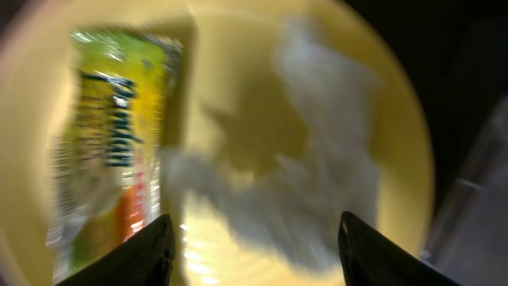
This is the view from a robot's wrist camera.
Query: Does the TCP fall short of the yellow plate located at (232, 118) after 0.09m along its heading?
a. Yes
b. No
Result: b
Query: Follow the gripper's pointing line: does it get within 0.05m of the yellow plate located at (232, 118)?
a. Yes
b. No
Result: a
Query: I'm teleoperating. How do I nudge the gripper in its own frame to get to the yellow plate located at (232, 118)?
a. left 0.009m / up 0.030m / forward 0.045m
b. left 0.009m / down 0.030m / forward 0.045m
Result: a
